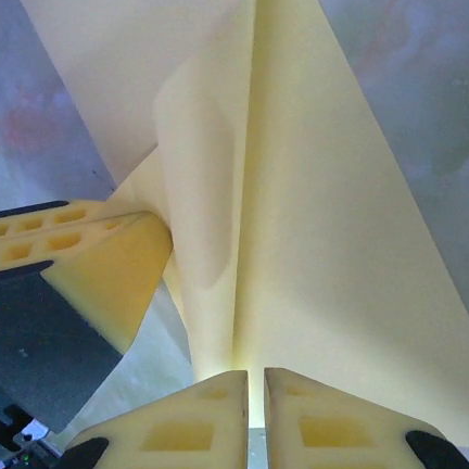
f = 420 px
Which way, up or down in the wrist camera picture, should the jaws move so they point straight at the yellow sheet at <308, 271>?
Answer:
up
How far to the left or right of where the gripper is pointing is the yellow sheet at <308, 271> (m)?
Answer:
right 0.013
How far off is the yellow sheet at <308, 271> from whoever took this picture (m)? Just the number.
Answer:
0.106
